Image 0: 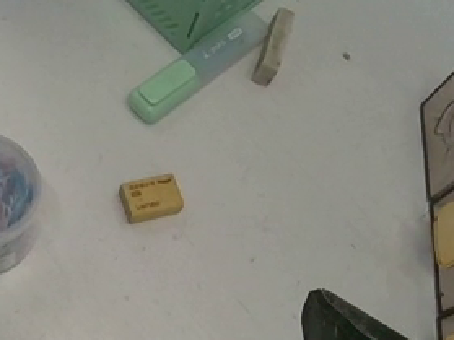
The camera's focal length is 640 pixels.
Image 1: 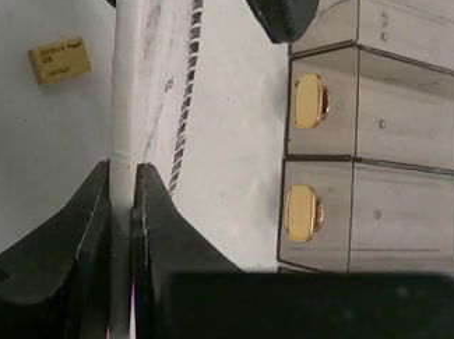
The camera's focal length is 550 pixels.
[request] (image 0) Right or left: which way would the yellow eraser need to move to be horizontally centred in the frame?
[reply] right
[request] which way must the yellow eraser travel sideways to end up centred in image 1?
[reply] right
